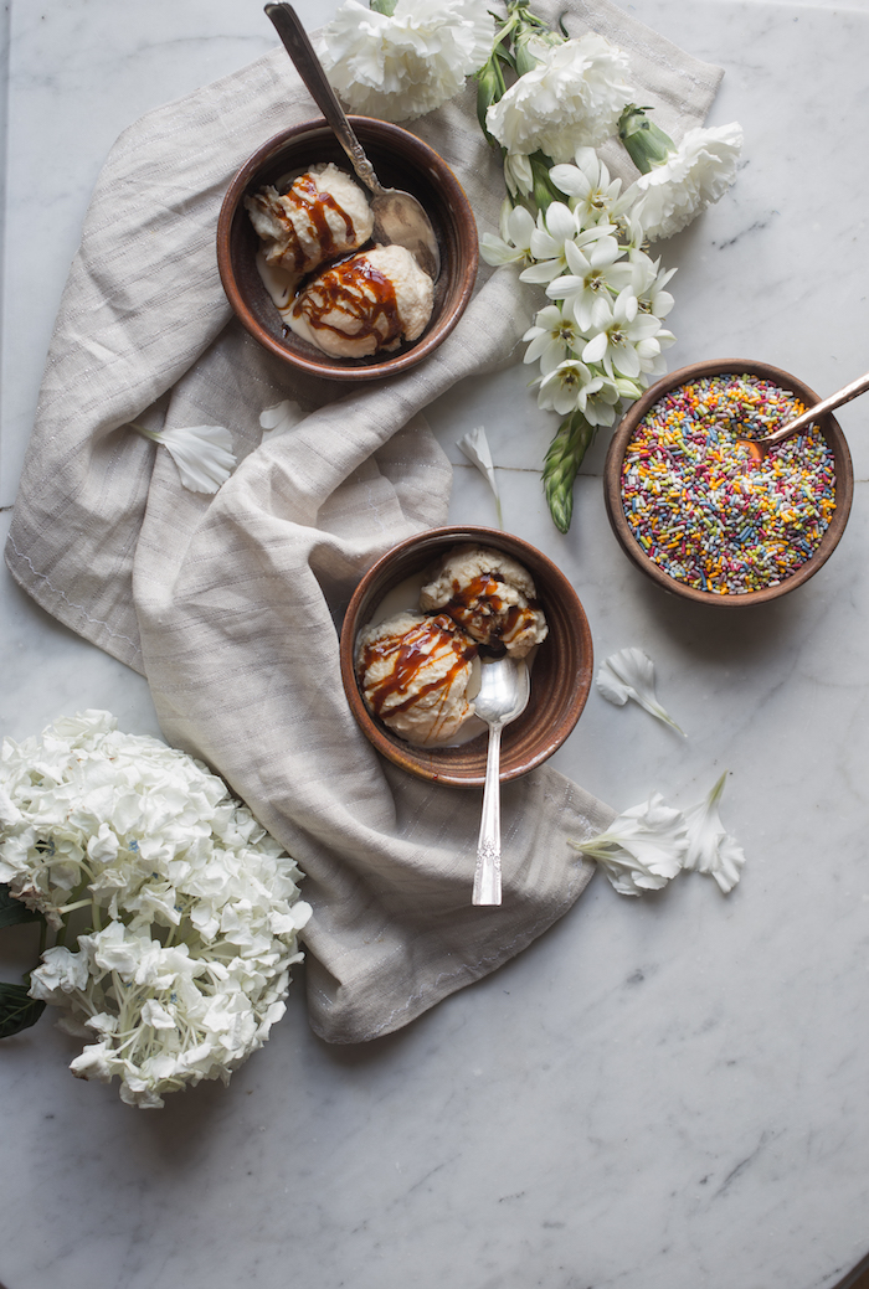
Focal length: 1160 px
Question: So how far away from us is the ice cream scoop at (364, 304) in this picture? Use mm.
Answer: 572 millimetres

Question: Let me know the depth of the brown ceramic bowl at (392, 173). Use mm.
Answer: 602 millimetres

Question: In this photo, does the white carnation at (564, 99) lie less than 800 millimetres from the point the shot was taken from? Reply YES or NO.
Answer: YES

Question: What is the direct line distance between the silver spoon at (495, 715) and the white carnation at (564, 99)? Use mm.
Answer: 302 millimetres

